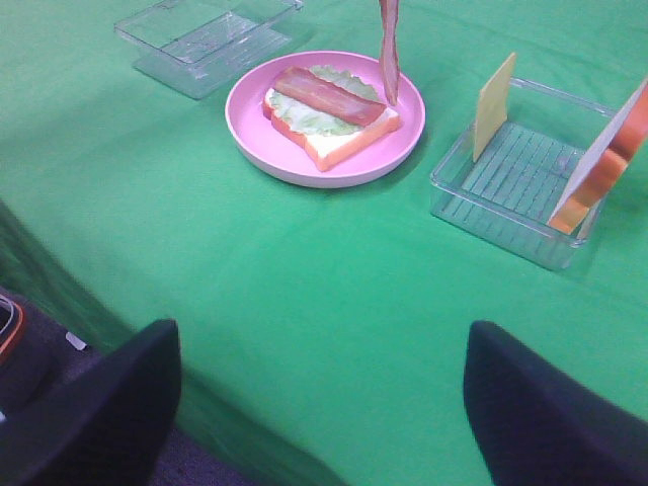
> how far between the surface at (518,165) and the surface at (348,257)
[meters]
Best guess: 0.210 meters.
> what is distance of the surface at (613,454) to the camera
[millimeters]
Looks like 69 millimeters.
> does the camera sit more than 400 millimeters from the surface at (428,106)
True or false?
True.
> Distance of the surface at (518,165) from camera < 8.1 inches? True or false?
False.
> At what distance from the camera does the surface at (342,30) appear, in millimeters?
About 672 millimeters from the camera.
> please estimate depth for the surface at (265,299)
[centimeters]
Roughly 40.1 centimeters from the viewpoint.
